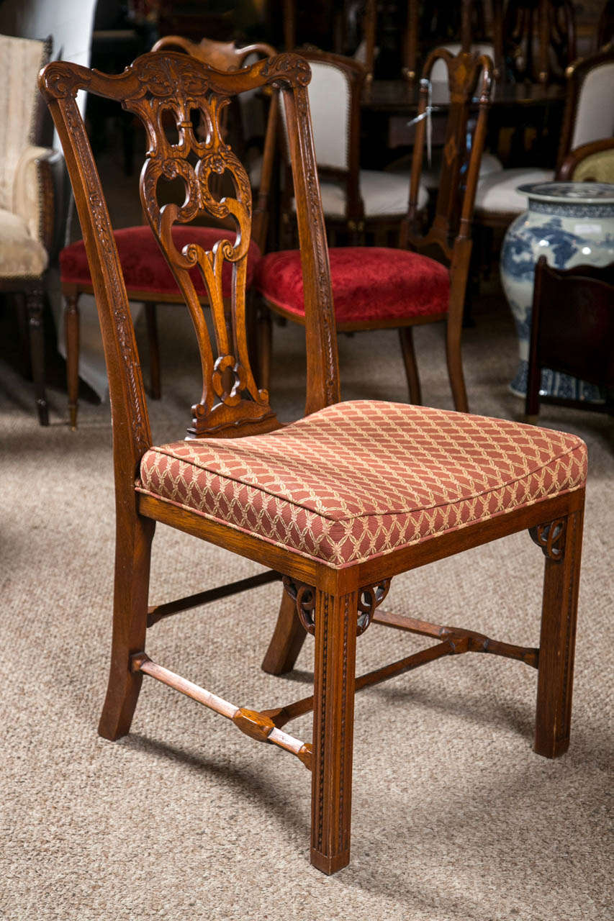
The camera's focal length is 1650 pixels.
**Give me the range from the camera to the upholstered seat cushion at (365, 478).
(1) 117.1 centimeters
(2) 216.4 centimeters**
2

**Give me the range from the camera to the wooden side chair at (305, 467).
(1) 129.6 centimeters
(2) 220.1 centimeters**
2

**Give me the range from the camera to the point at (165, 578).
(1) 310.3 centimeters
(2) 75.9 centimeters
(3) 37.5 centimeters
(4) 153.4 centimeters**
1

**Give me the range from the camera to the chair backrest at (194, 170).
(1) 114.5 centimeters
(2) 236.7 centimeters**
2

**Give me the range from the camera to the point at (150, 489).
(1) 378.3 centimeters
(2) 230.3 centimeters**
2

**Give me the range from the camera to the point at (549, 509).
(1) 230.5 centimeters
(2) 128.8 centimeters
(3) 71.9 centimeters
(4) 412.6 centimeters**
1

